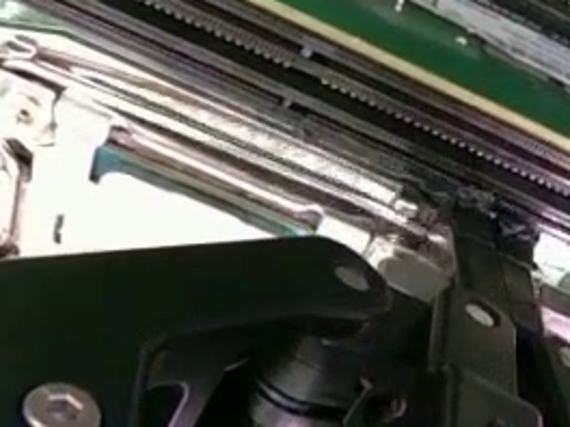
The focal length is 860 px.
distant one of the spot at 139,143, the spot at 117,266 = spot at 139,143
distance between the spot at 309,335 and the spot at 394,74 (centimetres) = 5.0
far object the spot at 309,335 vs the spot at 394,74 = spot at 394,74
